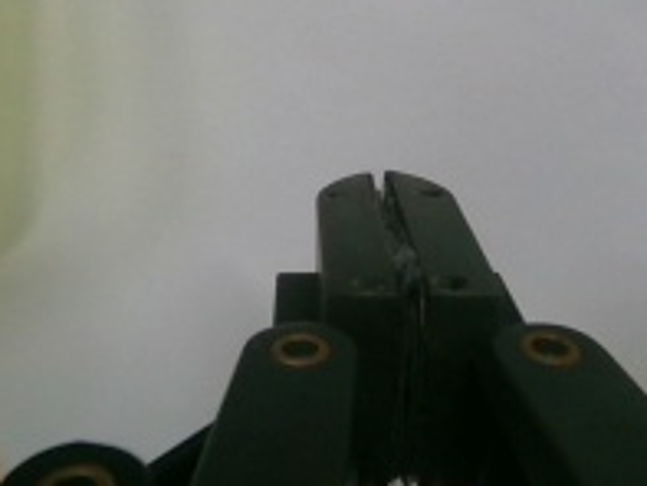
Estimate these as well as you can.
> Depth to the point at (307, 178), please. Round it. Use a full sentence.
The point at (307, 178) has a depth from the camera of 18 cm.
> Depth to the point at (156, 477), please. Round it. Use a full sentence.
The point at (156, 477) has a depth from the camera of 6 cm.
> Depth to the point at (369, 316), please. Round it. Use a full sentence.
The point at (369, 316) has a depth from the camera of 8 cm.
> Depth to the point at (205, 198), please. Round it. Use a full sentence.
The point at (205, 198) has a depth from the camera of 19 cm.
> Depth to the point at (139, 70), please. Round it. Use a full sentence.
The point at (139, 70) has a depth from the camera of 21 cm.
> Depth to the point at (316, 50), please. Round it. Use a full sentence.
The point at (316, 50) has a depth from the camera of 20 cm.
